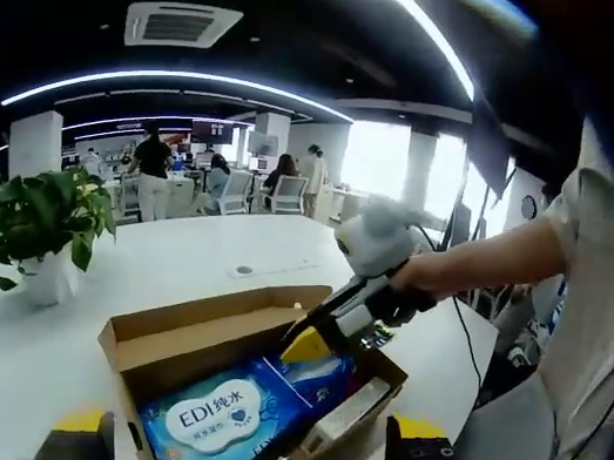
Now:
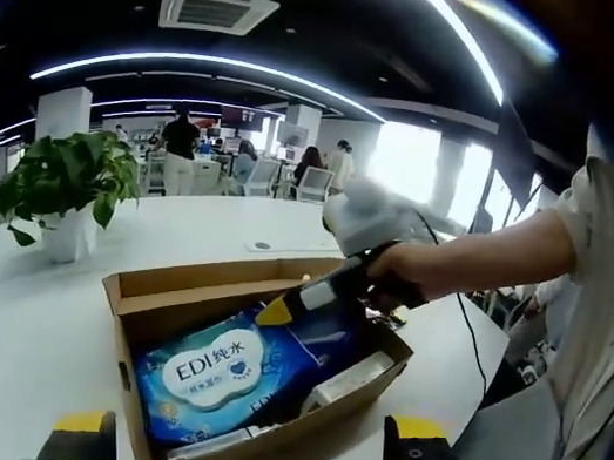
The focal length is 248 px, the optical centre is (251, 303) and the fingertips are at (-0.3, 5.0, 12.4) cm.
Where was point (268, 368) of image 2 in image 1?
[266, 415]
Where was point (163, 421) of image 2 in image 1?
out of view
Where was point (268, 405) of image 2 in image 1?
[268, 448]
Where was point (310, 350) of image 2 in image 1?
[303, 392]
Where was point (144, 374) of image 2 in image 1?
[148, 421]
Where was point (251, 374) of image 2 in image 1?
[251, 421]
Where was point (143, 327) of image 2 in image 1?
[144, 381]
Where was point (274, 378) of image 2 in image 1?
[272, 423]
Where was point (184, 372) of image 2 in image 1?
[187, 419]
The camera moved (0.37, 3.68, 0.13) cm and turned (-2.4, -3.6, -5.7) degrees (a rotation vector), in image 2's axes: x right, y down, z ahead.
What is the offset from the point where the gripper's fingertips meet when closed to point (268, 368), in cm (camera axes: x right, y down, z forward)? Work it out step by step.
In image 1: (266, 415)
Lens distortion: too large to triangulate
Estimated depth ≈ 24.9 cm
Right of the camera ≈ 1.8 cm
Down from the camera ≈ 6.8 cm
Offset = (right, down, depth) - fingertips = (1.8, 6.8, 24.9) - (-0.3, 5.0, 12.4) = (2.1, 1.8, 12.5) cm
Would closing now pinch that exact spot? no
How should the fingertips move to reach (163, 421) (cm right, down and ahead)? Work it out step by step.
In image 1: out of view, so can't triangulate
Estimated depth ≈ 19.7 cm
Right of the camera ≈ -8.0 cm
Down from the camera ≈ 10.8 cm
Offset = (right, down, depth) - fingertips = (-8.0, 10.8, 19.7) - (-0.3, 5.0, 12.4) = (-7.7, 5.8, 7.3) cm
Would closing now pinch that exact spot? no
